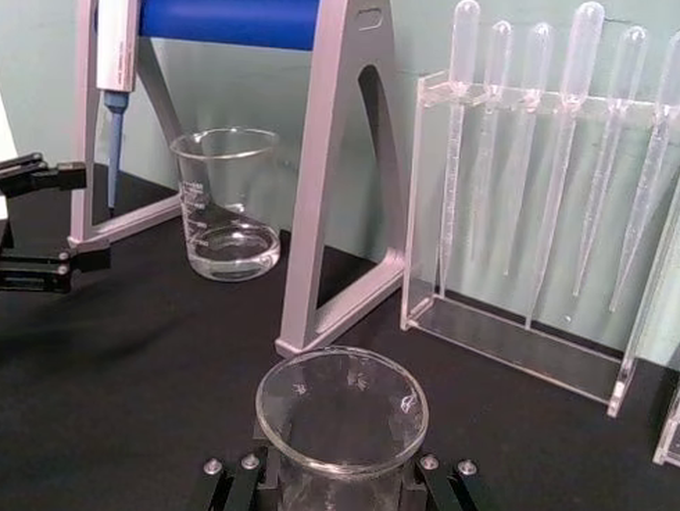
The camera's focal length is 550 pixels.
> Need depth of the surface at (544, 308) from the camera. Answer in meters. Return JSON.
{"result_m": 0.431}
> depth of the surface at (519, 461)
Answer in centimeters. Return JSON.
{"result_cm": 31.4}
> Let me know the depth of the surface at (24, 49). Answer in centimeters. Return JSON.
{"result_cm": 79.6}
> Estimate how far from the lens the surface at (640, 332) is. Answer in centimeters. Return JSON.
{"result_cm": 33.1}
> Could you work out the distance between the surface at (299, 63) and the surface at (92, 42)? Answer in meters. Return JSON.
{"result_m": 0.181}
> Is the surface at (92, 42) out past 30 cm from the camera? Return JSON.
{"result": true}
